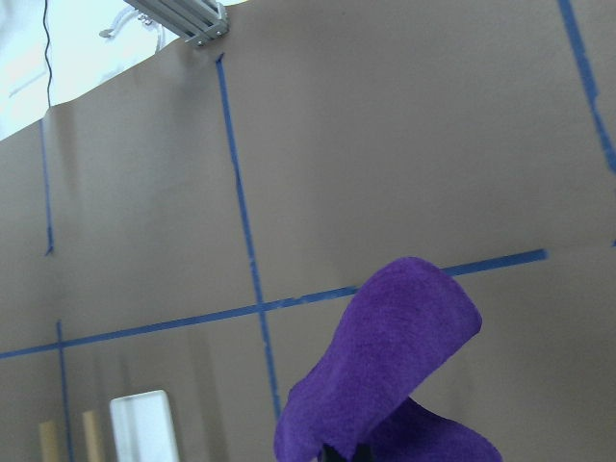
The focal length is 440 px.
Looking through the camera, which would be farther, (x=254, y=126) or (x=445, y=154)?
(x=254, y=126)

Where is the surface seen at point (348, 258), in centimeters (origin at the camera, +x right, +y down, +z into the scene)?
(4.5, 3.3, 50.4)

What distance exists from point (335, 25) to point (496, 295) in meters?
0.36

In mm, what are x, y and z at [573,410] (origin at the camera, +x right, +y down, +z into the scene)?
(234, 161, 394)

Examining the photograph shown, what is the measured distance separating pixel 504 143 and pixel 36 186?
76.6cm

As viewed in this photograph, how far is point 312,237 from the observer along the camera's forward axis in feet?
1.73

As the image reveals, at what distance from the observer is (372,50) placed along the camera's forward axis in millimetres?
509

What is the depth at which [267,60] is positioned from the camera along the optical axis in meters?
0.58

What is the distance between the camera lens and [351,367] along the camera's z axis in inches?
6.55

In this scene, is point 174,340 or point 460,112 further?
point 174,340

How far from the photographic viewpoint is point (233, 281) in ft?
1.89

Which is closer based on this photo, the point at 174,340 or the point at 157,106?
the point at 174,340

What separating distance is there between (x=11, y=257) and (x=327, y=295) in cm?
64.3

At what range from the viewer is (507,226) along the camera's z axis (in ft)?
1.41

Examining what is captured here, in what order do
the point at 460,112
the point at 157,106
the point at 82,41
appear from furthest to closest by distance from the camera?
the point at 82,41 → the point at 157,106 → the point at 460,112

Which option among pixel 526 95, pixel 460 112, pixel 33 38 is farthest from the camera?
pixel 33 38

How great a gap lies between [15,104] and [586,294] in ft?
3.81

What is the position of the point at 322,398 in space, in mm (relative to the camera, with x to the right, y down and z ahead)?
(5, 62, 162)

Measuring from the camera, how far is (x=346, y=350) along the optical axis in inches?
6.81

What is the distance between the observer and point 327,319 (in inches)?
20.12

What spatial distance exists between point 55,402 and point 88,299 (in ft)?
0.61

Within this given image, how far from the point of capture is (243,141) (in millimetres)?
584

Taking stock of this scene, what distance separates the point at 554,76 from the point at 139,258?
1.876 feet
